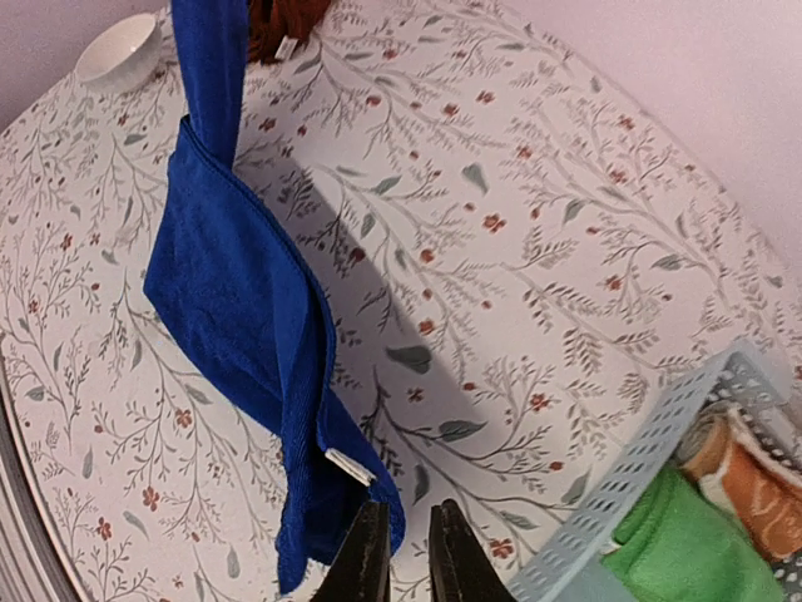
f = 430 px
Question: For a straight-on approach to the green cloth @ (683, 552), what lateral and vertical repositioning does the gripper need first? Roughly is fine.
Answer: Right by 166 millimeters, down by 128 millimeters

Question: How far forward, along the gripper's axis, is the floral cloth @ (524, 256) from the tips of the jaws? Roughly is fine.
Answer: 241 millimeters

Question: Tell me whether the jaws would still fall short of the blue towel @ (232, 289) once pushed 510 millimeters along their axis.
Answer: No

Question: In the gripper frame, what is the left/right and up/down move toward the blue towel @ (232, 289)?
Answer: Left by 127 millimeters, down by 35 millimeters

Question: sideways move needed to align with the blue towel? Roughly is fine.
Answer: Left by 127 millimeters

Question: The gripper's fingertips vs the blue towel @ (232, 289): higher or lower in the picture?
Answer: Lower

